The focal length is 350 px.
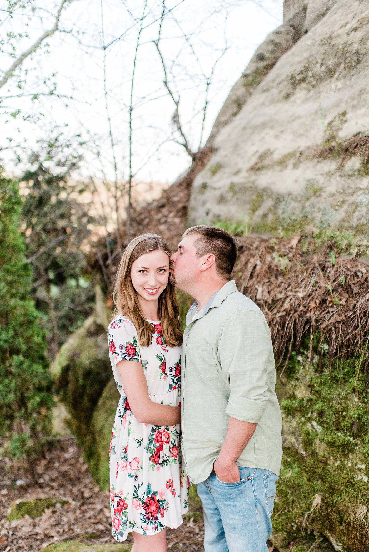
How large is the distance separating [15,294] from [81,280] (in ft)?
17.9

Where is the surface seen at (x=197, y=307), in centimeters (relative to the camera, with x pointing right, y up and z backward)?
(9, -22, -246)

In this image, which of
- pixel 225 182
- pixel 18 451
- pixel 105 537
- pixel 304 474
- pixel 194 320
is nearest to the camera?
pixel 194 320

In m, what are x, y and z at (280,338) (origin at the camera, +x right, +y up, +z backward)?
(0.86, -0.56, -3.15)

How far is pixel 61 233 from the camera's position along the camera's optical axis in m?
9.21

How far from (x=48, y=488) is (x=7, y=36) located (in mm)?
5245

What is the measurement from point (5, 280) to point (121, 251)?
60.0 inches

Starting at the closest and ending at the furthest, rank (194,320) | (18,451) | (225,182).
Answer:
(194,320) → (18,451) → (225,182)

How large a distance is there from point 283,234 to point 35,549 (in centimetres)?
426

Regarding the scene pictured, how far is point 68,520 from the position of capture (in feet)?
13.4

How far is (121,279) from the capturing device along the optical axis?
8.27 feet

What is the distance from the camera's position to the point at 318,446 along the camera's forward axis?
2918 millimetres

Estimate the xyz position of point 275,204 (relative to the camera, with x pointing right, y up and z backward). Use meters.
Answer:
(1.13, 0.89, -4.39)

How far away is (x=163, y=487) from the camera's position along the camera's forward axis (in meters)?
2.34

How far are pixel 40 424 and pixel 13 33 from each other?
15.1ft

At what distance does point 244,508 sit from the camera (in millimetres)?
1969

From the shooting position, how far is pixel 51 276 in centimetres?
955

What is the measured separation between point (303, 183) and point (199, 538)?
394 centimetres

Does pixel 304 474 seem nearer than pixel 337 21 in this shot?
Yes

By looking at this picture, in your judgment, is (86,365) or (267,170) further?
(86,365)

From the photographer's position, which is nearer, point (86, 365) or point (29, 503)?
point (29, 503)

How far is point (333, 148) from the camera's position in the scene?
13.1ft

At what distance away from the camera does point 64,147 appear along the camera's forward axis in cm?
477
